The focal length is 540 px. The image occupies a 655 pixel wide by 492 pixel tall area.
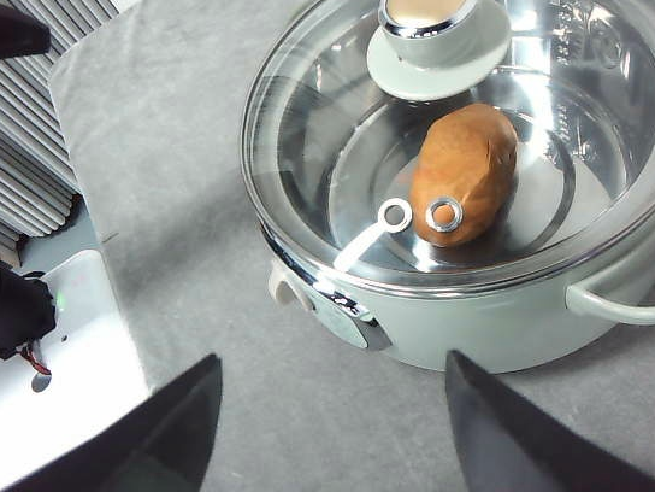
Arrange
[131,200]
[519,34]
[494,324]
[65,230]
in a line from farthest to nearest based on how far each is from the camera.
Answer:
[65,230], [131,200], [519,34], [494,324]

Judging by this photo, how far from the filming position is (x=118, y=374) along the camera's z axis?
440mm

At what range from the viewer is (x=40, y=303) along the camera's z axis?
0.480 m

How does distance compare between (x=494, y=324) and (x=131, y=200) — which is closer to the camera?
(x=494, y=324)

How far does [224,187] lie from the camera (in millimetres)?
501

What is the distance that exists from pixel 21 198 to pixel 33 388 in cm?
135.9

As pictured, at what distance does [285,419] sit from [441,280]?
187 mm

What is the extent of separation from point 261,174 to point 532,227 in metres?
0.173

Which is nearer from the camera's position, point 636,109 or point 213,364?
point 213,364

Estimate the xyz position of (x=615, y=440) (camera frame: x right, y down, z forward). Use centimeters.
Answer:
(16.4, 11.0, 31.0)

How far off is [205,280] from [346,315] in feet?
0.674

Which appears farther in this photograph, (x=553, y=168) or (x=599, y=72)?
(x=553, y=168)

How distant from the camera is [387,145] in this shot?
407 mm

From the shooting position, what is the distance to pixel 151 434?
88 mm

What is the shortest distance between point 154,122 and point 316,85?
27.7 centimetres

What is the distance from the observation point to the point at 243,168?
314 mm

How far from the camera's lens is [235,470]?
37.3cm

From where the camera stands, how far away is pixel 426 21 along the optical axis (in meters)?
0.238

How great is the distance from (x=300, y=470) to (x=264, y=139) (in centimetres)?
21.5

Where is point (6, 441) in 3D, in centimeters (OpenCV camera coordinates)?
(-25.8, 15.7, 44.4)

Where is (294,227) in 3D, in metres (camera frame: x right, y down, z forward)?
(-0.018, -0.010, 0.292)

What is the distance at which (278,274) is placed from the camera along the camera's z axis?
1.019 ft

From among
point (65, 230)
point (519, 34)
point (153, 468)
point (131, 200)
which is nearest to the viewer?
point (153, 468)
